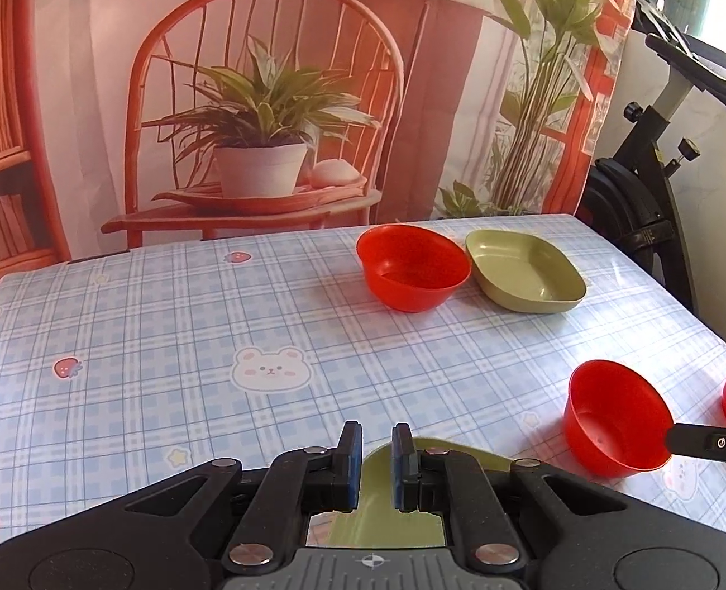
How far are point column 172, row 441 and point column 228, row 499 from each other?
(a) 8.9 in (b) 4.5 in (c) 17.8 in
(a)
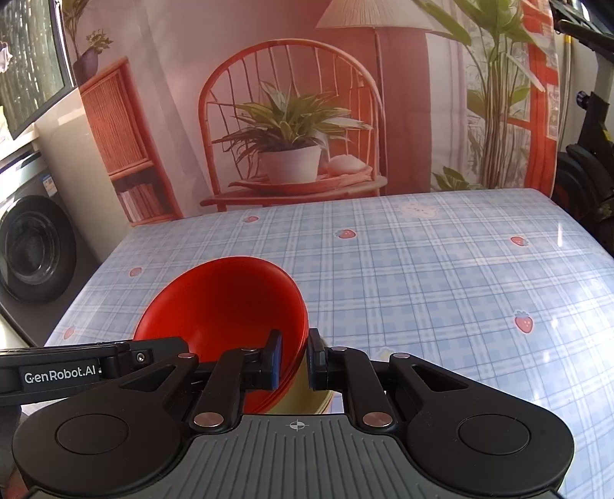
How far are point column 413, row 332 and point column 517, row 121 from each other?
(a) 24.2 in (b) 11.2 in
(a)
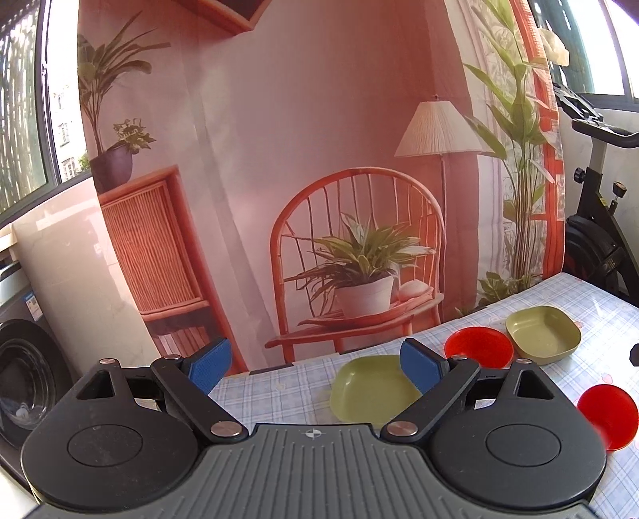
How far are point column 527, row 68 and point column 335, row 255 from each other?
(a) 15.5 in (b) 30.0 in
(b)
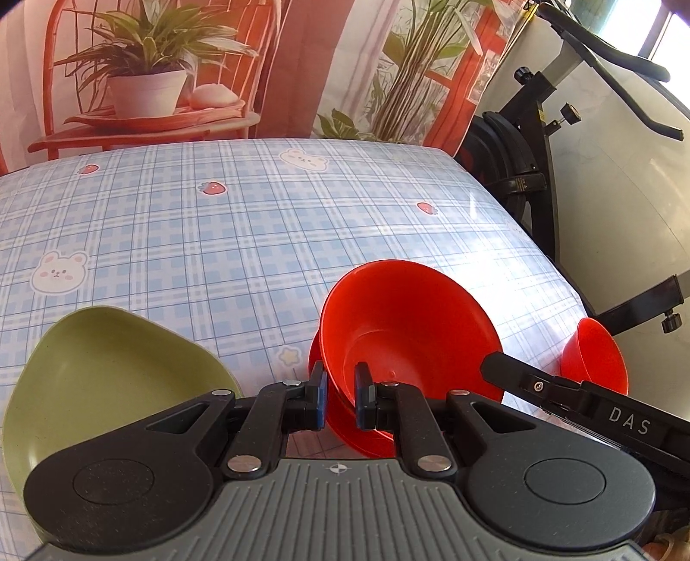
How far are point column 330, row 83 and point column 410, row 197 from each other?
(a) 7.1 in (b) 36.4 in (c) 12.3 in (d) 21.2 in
(c)
